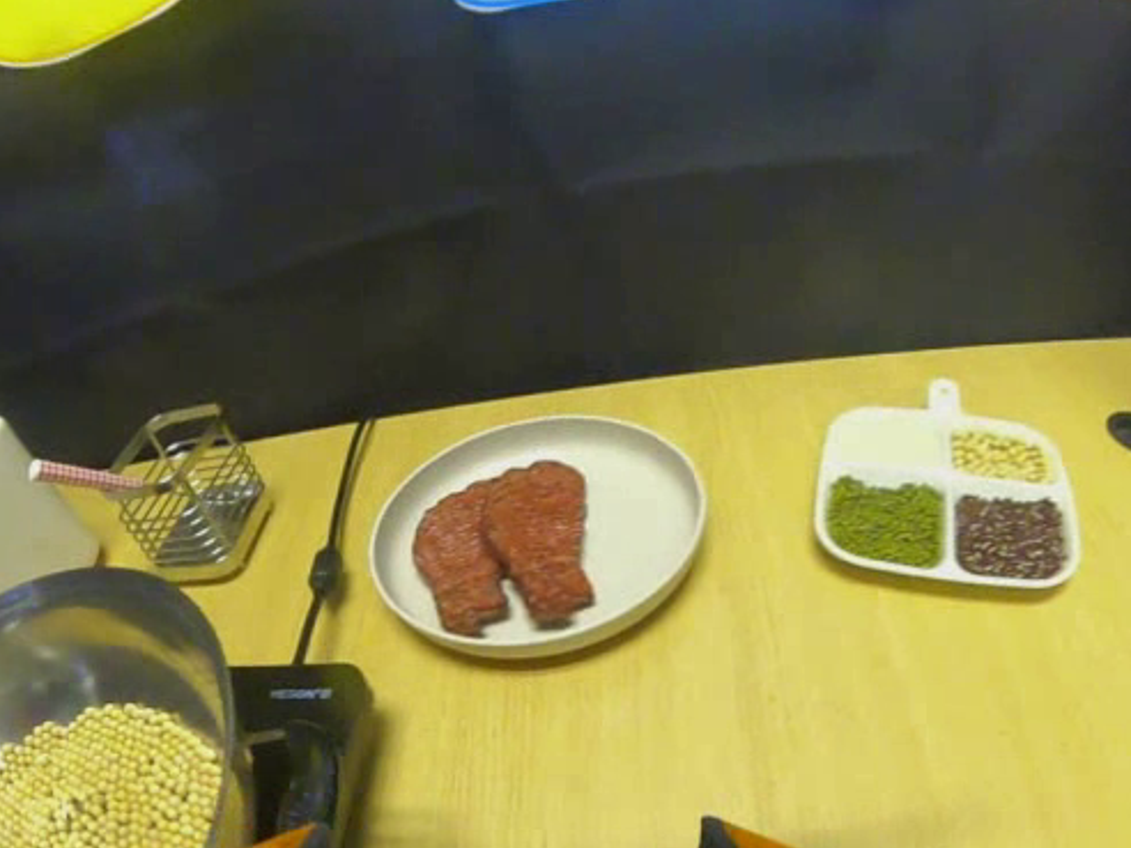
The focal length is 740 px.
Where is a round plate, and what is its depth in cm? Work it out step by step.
Location: (637, 474)
Opposite edges: (371, 580), (703, 497)
Apparent span = sqrt((703 - 371)^2 + (580 - 497)^2) = 342 px
True span ≈ 21.1 cm
Depth = focal length * true span / apparent span = 740 * 21.1 / 342 = 45.7 cm
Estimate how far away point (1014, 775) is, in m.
0.266
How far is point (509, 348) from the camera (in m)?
0.595
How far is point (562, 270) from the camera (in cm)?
54.6
